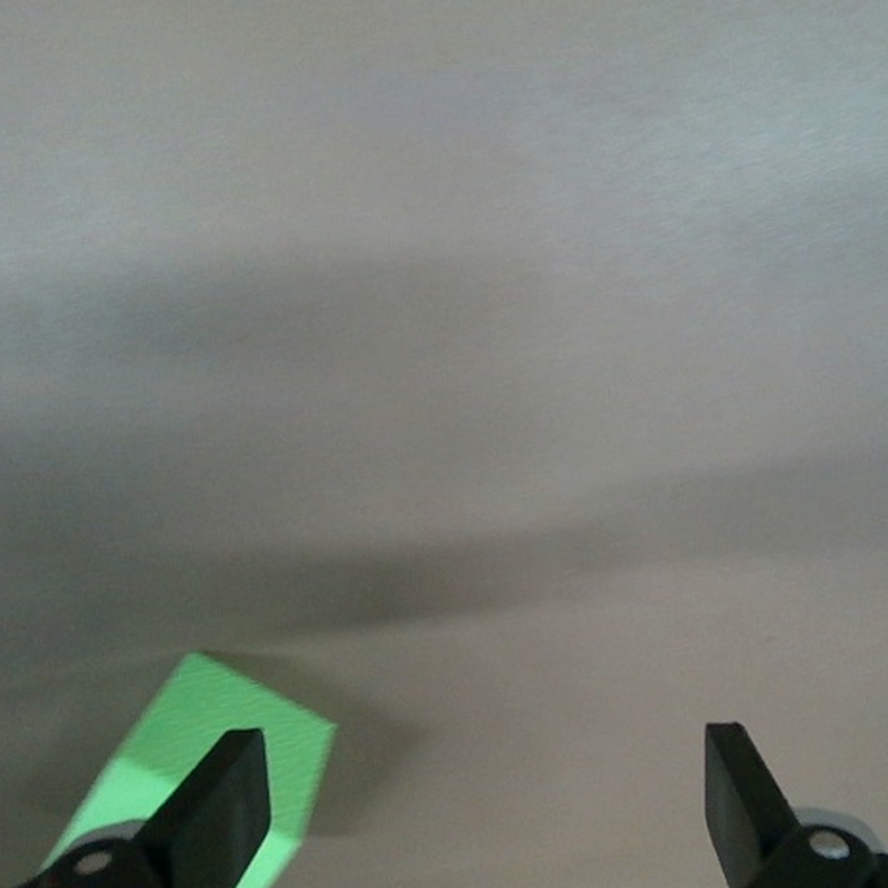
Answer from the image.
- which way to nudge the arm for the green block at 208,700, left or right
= left
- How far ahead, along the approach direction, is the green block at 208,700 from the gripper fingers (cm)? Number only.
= 10.2
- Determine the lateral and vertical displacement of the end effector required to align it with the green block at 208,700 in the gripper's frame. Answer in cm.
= left: 10.8, down: 3.8
